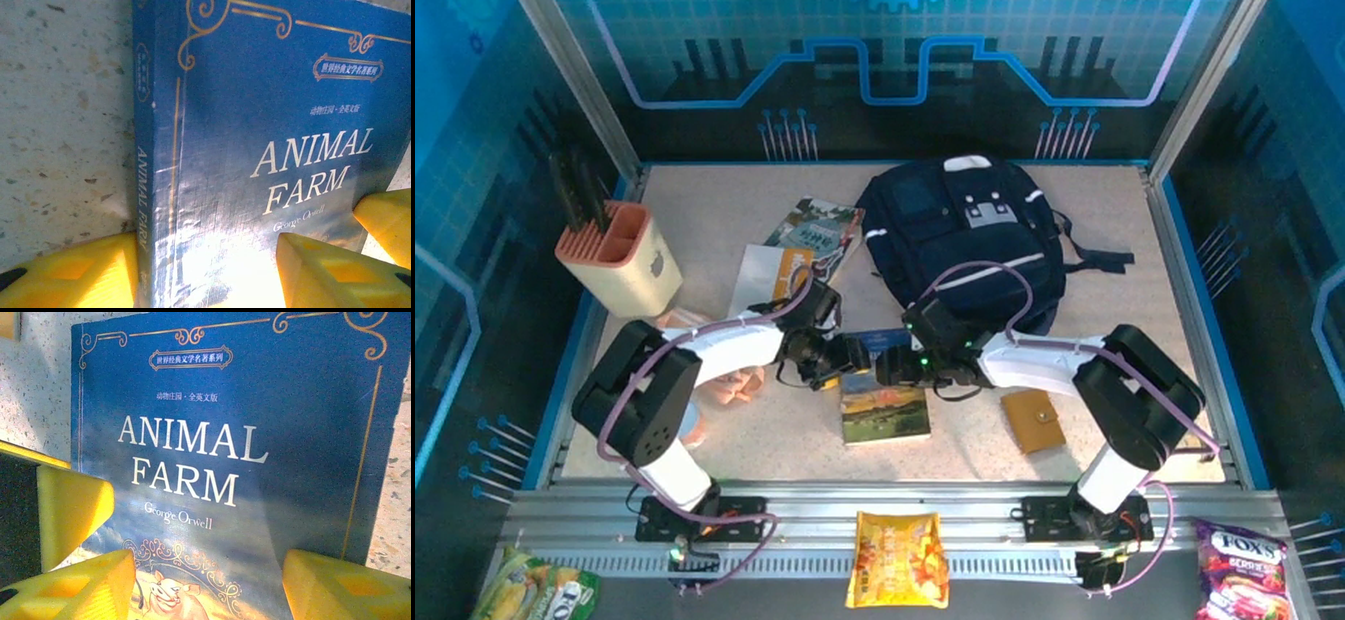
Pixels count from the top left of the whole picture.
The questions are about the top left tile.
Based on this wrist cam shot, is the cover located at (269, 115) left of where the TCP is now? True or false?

false

